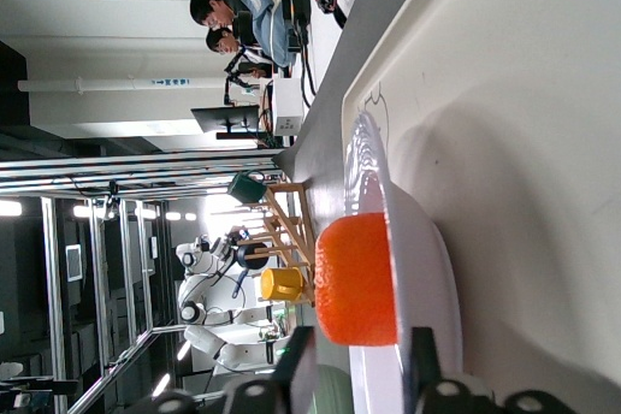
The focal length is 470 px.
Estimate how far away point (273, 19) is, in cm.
108.5
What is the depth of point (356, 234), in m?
0.217
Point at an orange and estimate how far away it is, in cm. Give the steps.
Pixel: (355, 287)
Edges: (346, 216), (358, 345)
Apparent span = √((358 − 346)² + (345 − 216)²) = 130 px
True span ≈ 6.1 cm
Depth = focal length × true span / apparent span = 470 × 6.1 / 130 = 22.1 cm
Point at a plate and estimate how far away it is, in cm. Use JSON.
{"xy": [421, 272], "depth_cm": 18.6}
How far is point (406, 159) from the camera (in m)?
0.292
